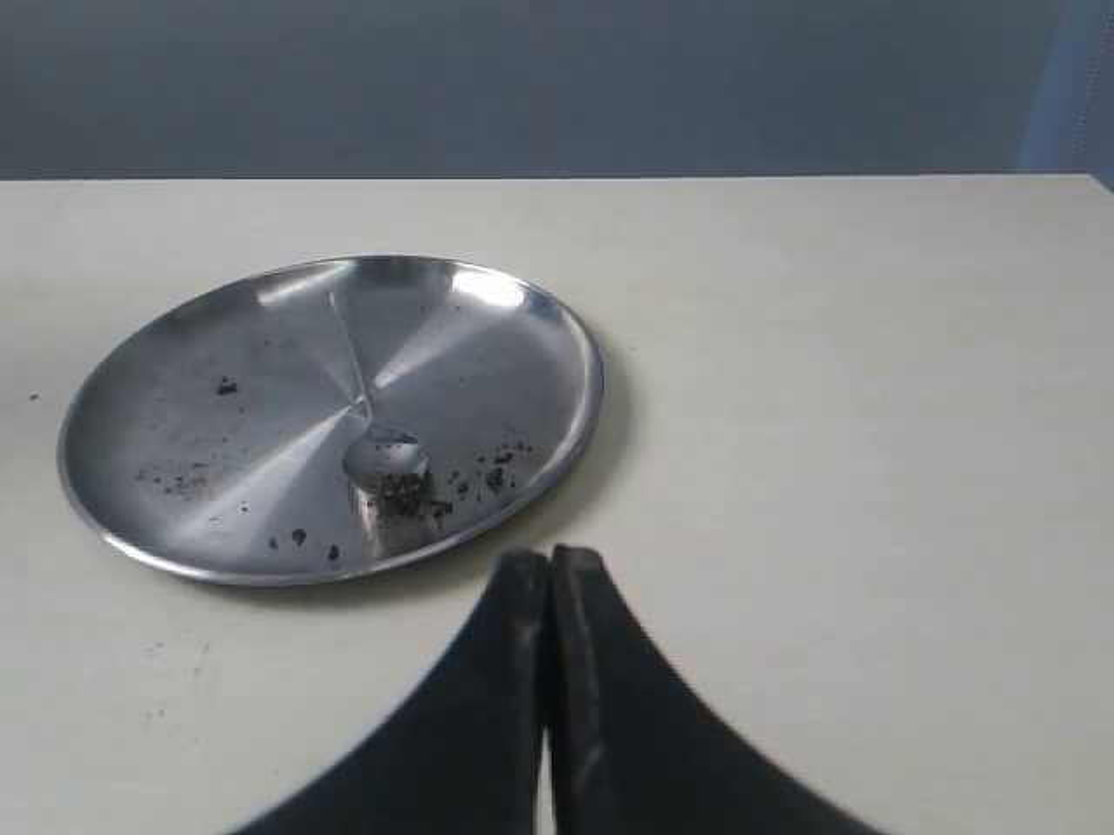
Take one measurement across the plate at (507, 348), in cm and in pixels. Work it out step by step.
True size: about 24.6 cm
Edge pixels: (61, 482), (600, 358)
Apparent size = sqrt((600 - 61)^2 + (482 - 358)^2) = 553 px
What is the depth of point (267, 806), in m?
0.269
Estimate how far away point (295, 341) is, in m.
0.471
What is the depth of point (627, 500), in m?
0.371
